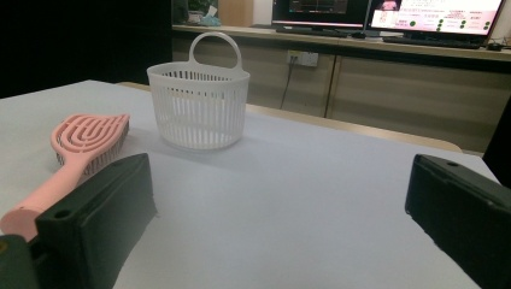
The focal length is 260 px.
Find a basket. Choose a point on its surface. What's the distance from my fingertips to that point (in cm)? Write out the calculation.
Where the fingertips would meet: pixel (275, 164), depth ≈ 11.2 cm
Basket: pixel (199, 90), depth ≈ 30.7 cm
Forward = object depth − fingertip depth = 30.7 − 11.2 = 19.5 cm
Right of the fingertips ≈ -7.4 cm
Down from the fingertips ≈ -7.2 cm
Straight-line distance = √(forward² + right² + down²) = √(19.5² + (-7.4)² + (-7.2)²) = 22.1 cm
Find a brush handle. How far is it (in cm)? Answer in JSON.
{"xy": [18, 219], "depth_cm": 18.5}
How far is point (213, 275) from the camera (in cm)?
18.6
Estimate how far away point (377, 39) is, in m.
1.423
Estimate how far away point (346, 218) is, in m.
0.245
